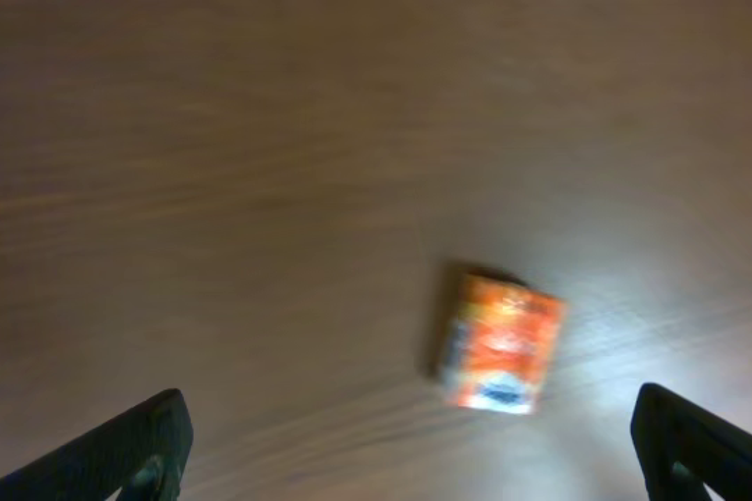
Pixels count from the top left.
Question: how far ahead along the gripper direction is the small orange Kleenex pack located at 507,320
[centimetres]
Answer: I'd say 14.2 centimetres.

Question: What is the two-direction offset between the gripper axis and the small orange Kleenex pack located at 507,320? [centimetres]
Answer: Go 5.3 centimetres right and 7.5 centimetres down.

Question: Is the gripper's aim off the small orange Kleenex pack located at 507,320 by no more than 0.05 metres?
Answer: No

